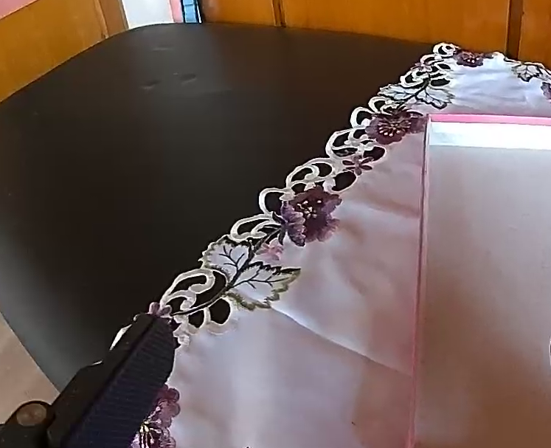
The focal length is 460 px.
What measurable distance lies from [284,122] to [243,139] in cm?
4.6

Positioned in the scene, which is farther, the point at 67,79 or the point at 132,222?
the point at 67,79

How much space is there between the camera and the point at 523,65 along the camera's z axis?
0.456m

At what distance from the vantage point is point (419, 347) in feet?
0.774

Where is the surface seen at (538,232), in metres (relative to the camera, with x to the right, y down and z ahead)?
(0.180, 0.009, 0.275)

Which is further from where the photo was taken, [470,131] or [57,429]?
[470,131]

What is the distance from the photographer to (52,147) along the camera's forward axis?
52.4 centimetres

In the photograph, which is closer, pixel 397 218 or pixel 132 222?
pixel 397 218

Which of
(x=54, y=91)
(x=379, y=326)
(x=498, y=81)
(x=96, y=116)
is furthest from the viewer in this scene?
(x=54, y=91)

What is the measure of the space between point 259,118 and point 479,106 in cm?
22.8

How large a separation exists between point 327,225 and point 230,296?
0.088 meters

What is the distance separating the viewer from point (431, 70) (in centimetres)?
47.7

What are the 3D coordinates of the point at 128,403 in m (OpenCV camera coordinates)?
(-0.034, 0.039, 0.092)

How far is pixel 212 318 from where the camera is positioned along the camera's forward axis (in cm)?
28.6

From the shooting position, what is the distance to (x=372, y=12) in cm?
60.0

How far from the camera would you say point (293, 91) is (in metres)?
0.503

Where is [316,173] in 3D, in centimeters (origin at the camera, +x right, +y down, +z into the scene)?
(3.4, -4.3, 37.9)

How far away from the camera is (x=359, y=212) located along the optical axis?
330mm

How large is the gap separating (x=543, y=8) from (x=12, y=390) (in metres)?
1.311

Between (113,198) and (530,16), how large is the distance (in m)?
0.527

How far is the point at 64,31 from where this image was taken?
1.613 m

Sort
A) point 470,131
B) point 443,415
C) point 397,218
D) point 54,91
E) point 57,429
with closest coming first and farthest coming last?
point 57,429, point 443,415, point 397,218, point 470,131, point 54,91

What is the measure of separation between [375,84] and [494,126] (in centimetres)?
17.2
